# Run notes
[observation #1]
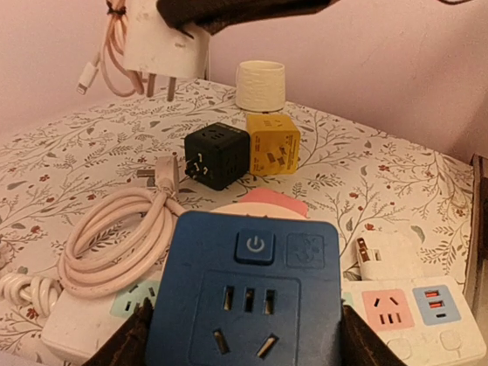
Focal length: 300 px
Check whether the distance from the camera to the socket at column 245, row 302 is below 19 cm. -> Yes.
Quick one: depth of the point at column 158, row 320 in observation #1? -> 8.0 cm.
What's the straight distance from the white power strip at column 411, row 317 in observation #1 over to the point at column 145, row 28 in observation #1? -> 23.2 cm.
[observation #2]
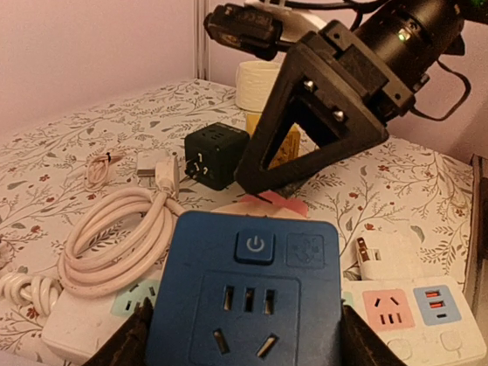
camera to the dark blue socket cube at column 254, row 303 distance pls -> 8.6 cm.
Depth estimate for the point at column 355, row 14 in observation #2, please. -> 49.6 cm.
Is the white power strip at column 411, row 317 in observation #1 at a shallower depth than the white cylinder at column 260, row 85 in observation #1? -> Yes.
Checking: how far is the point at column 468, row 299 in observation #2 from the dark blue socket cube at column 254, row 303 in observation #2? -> 24.1 cm.
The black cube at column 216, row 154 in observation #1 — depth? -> 31.2 cm.
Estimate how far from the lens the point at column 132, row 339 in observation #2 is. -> 7.3 cm.
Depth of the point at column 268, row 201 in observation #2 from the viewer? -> 29.7 cm.
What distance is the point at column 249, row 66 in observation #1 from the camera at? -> 57.0 cm.
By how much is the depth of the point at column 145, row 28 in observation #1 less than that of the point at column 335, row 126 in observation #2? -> 3.1 cm.
